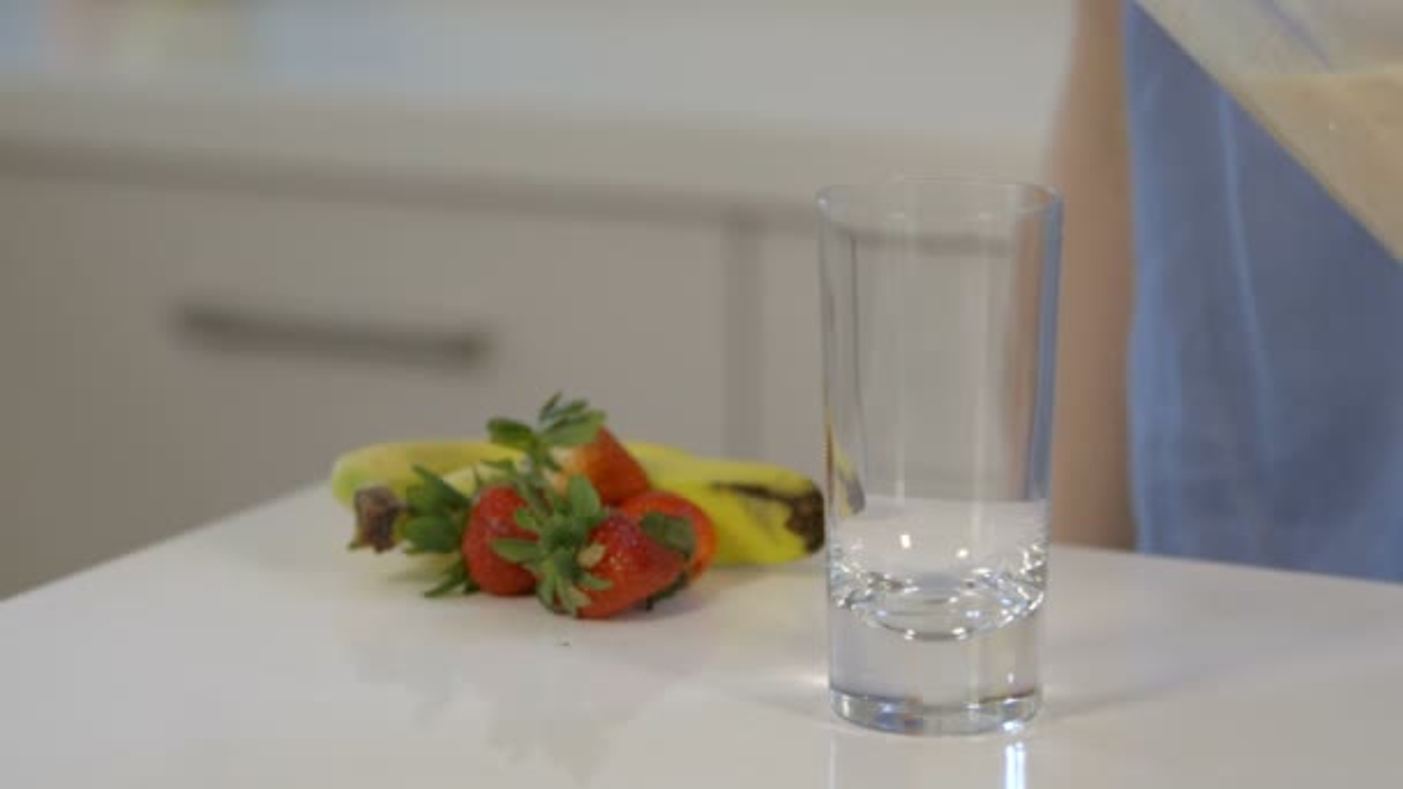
Distance (the red strawberry seen at [490, 531], the glass rim seen at [942, 181]):
19 centimetres
the clear glass tumbler_width:
6 centimetres
larger object (the cabinet handle vs the clear glass tumbler):
The cabinet handle
farther of the red strawberry seen at [490, 531] and the cabinet handle:
The cabinet handle
the glass rim length estimate:
6 centimetres
